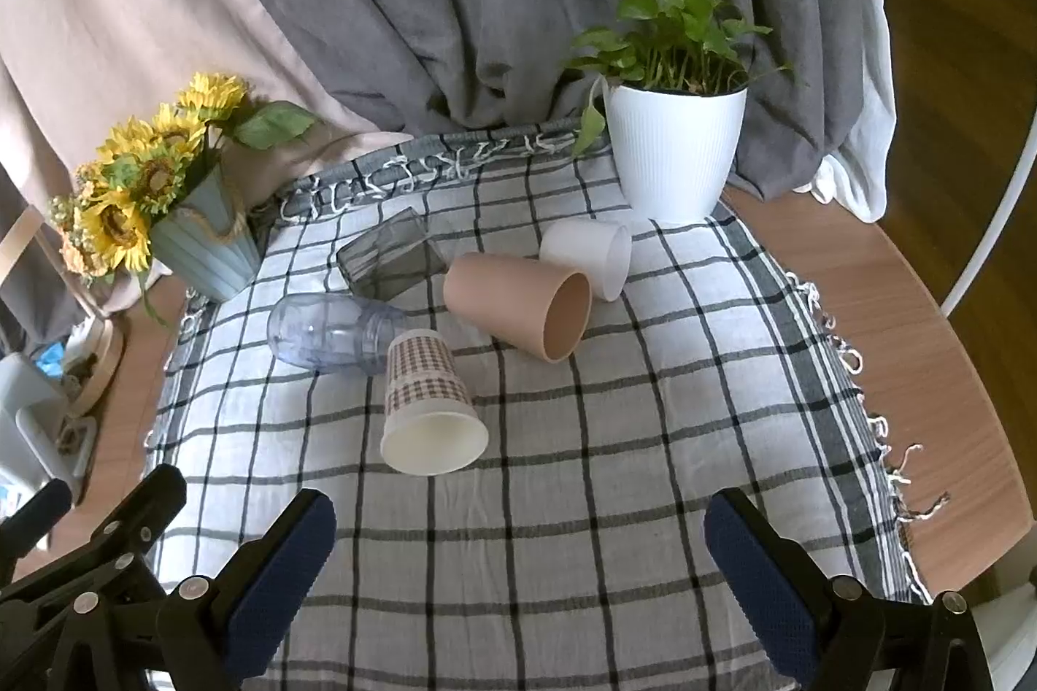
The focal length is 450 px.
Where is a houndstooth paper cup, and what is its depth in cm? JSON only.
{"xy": [429, 406], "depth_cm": 28.1}
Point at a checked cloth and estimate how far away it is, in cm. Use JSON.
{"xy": [586, 562], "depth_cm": 27.3}
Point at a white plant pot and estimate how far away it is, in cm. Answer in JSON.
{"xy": [673, 154], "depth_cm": 36.2}
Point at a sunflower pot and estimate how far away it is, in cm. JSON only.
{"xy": [203, 241], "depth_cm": 41.8}
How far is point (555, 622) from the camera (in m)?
0.253
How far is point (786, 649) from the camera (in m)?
0.061
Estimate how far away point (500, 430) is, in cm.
33.9
